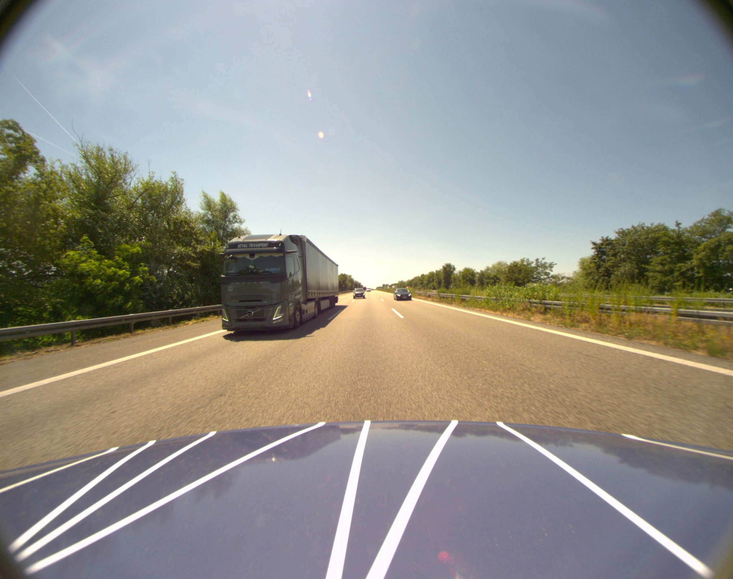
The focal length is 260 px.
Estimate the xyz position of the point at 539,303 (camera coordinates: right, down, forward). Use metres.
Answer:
(7.98, 0.52, 11.97)

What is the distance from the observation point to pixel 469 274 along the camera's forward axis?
261ft

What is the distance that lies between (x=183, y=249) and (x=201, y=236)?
418 cm

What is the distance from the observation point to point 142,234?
15231 millimetres

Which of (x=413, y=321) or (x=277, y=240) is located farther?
(x=413, y=321)

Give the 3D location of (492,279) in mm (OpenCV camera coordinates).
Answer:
(31702, -3330, 65685)

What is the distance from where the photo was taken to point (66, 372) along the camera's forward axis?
5749 millimetres

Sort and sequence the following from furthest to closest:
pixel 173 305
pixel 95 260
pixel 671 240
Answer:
pixel 671 240
pixel 173 305
pixel 95 260

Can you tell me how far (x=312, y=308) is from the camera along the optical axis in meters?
13.0

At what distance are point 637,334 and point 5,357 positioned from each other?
61.8ft

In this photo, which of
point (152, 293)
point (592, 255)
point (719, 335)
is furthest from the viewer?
point (592, 255)

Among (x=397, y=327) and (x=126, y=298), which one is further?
(x=126, y=298)

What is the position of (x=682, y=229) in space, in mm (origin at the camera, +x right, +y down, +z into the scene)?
(30787, -6095, 25191)

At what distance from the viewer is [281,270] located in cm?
920

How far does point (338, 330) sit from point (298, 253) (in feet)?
12.3

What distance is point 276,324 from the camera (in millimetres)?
8968

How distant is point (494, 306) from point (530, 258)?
193ft

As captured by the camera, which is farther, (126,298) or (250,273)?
(126,298)

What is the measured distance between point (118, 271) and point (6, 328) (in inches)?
184

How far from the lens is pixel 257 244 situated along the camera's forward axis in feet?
30.9

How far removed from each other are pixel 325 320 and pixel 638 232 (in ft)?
127

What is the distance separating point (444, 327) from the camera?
34.2ft

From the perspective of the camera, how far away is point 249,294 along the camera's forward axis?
8.98 meters
